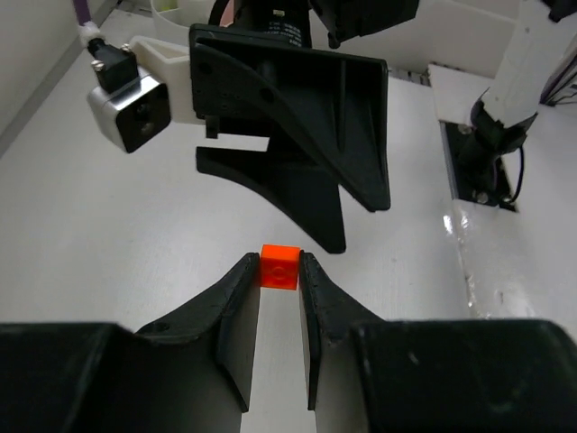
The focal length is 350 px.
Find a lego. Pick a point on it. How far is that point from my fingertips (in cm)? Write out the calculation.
Where the fingertips would meet: pixel (277, 260), depth: about 14.9 cm
Lego: pixel (280, 265), depth: about 14.2 cm
Forward = object depth - fingertip depth = 14.2 - 14.9 = -0.7 cm
Right of the fingertips: about 0.2 cm
Down from the fingertips: about 0.1 cm
Distance = sqrt(forward^2 + right^2 + down^2) = sqrt((-0.7)^2 + 0.2^2 + 0.1^2) = 0.7 cm
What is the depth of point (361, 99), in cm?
19.4
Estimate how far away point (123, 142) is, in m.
0.209
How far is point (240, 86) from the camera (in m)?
0.177
